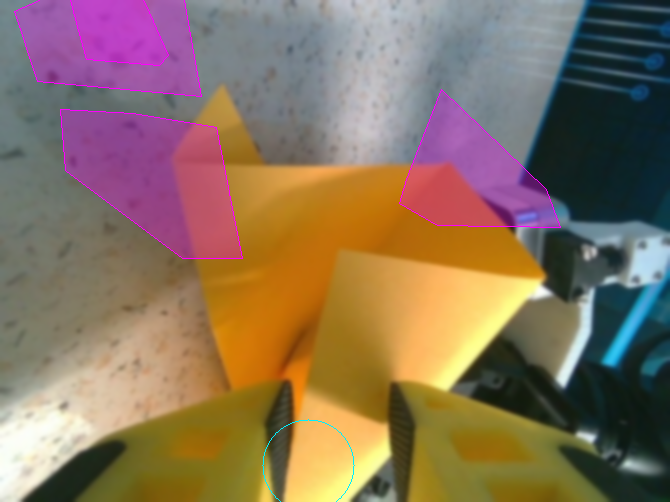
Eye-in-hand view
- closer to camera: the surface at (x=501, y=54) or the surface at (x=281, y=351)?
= surface at (x=281, y=351)
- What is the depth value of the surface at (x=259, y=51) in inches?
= 3.9
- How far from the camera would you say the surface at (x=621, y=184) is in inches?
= 21.9
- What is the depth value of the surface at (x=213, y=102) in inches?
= 3.7
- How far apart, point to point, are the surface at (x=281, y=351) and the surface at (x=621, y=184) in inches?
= 23.6
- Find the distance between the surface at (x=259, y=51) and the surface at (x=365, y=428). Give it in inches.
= 3.8
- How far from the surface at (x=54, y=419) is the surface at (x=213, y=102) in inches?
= 3.1
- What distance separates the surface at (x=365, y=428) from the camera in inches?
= 4.0
